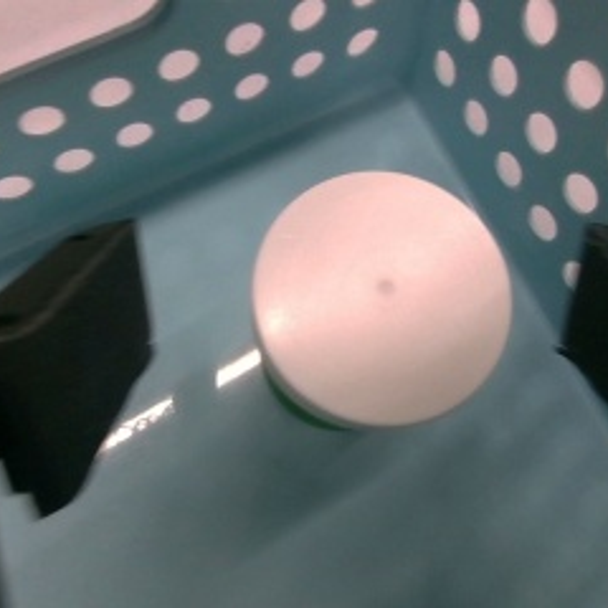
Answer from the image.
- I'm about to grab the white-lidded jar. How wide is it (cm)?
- Approx. 3.9 centimeters.
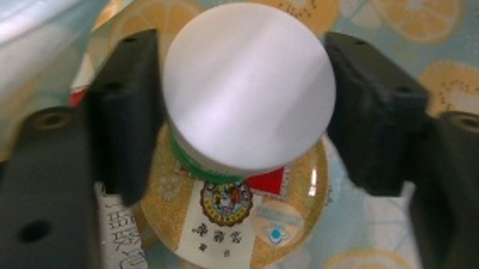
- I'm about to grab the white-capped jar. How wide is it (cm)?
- Approx. 3.7 centimeters.
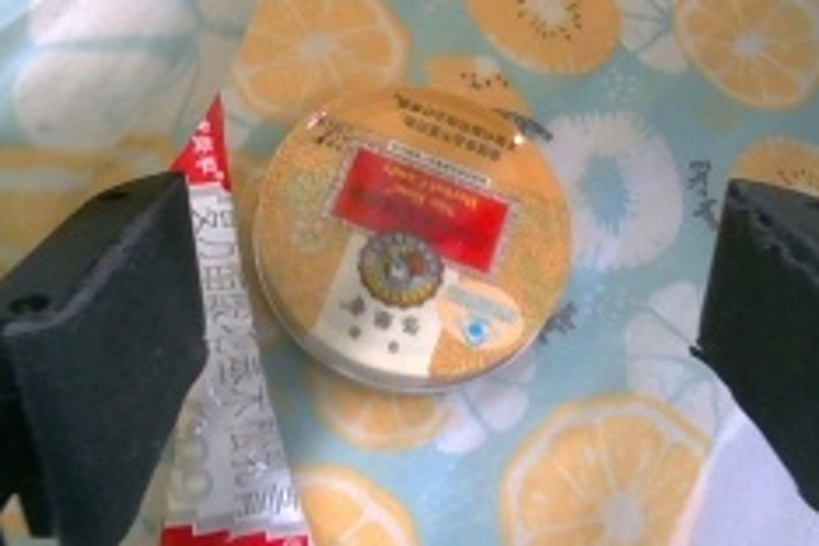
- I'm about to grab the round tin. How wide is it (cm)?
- Approx. 6.9 centimeters.
